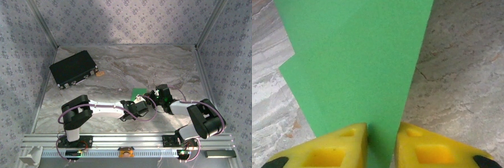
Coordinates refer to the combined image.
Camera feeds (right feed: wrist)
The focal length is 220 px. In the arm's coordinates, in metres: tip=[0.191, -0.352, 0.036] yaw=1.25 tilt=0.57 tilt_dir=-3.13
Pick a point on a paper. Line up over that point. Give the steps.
Paper: at (356, 17)
Spot straight below the gripper: (379, 134)
Error right in the picture ~ -0.009 m
Error up in the picture ~ 0.051 m
Picture right, in the arm's axes = (cos(yaw), sin(yaw)) = (cos(1.25), sin(1.25)) = (0.315, 0.949)
Picture up, in the arm's axes = (-sin(yaw), cos(yaw)) = (-0.949, 0.315)
Move = error right * picture right + error up * picture up = -0.009 * (0.315, 0.949) + 0.051 * (-0.949, 0.315) = (-0.051, 0.008) m
Target = tip + move = (0.191, -0.352) + (-0.051, 0.008) = (0.140, -0.344) m
Distance to move = sqrt((-0.051)**2 + 0.008**2) = 0.052 m
Lined up before moving (within 0.02 m)? 0.052 >= 0.02, so no
